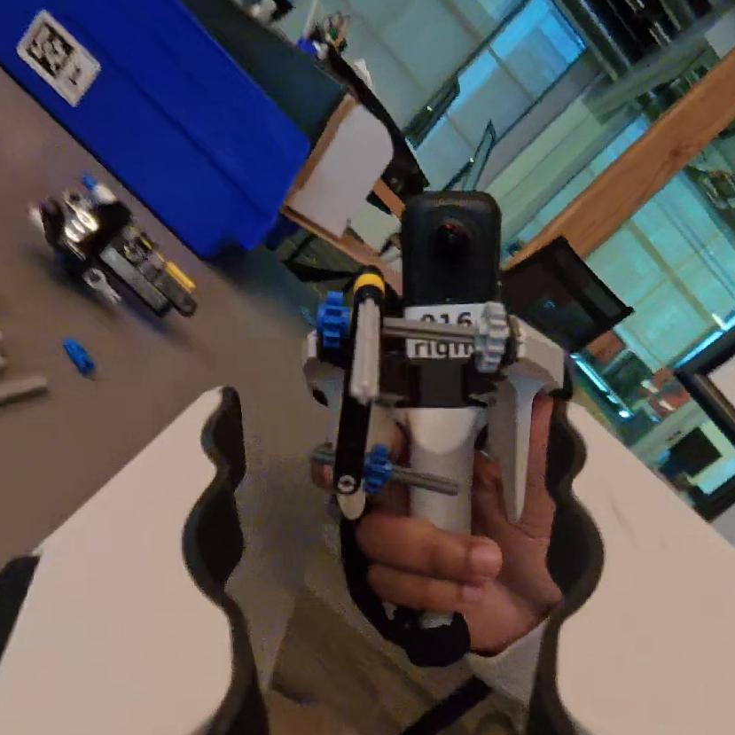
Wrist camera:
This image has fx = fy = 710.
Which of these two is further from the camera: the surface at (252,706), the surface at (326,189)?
the surface at (326,189)
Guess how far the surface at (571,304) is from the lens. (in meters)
2.48 m
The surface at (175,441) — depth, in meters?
0.12 m
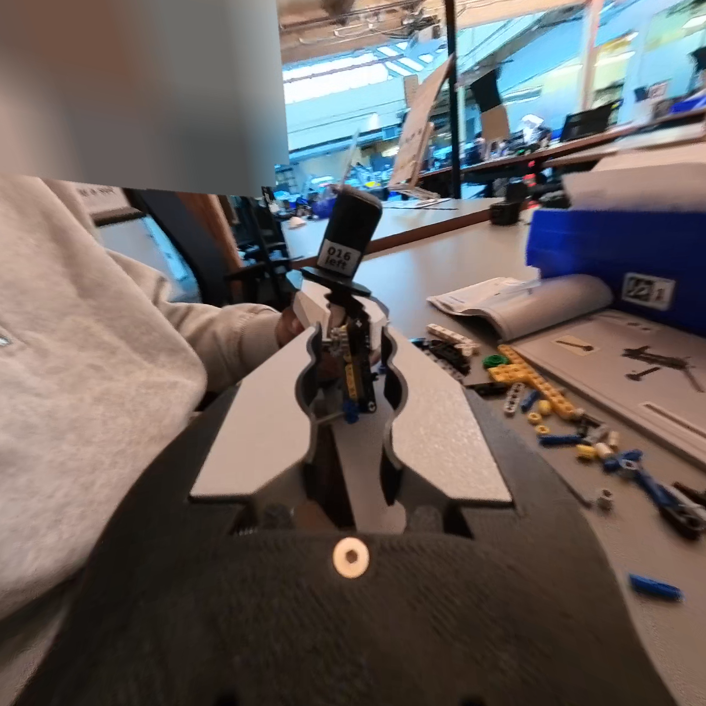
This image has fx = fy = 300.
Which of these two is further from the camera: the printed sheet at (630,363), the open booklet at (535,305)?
the open booklet
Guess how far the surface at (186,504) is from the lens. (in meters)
0.06 m
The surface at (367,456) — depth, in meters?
0.23 m
